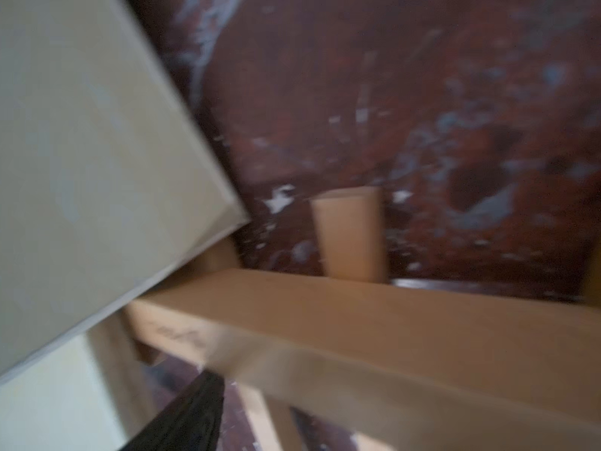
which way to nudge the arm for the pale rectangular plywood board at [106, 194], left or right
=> Left
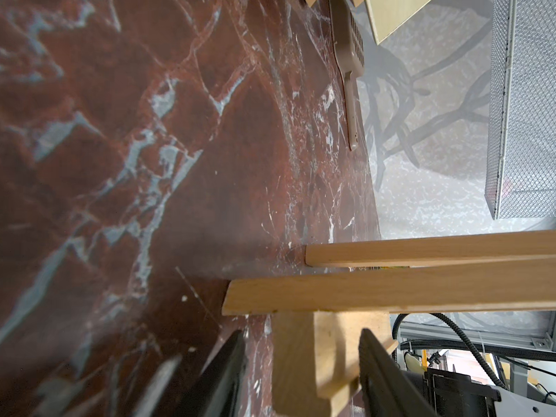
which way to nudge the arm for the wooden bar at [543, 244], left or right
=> Right
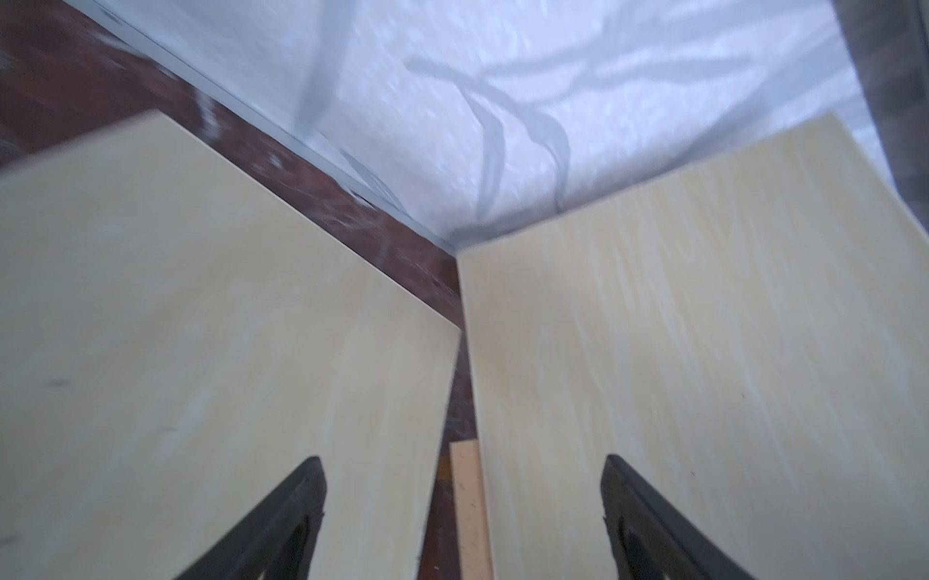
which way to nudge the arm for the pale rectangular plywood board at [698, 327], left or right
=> Right
